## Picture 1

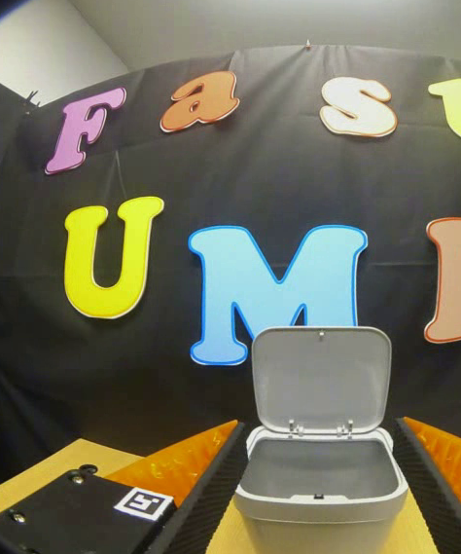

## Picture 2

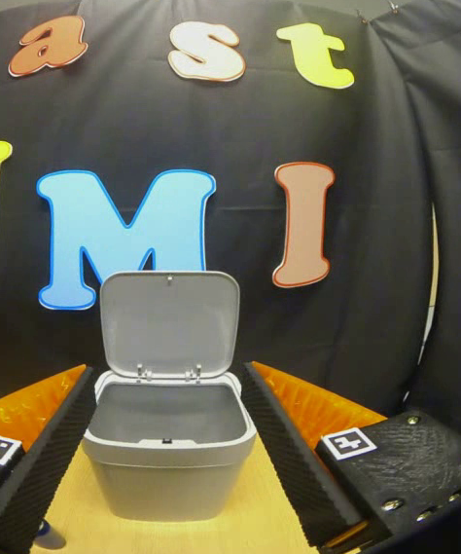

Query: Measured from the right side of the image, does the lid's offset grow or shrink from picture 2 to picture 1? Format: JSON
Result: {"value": "shrink"}
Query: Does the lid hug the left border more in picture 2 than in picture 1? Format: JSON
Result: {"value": "yes"}
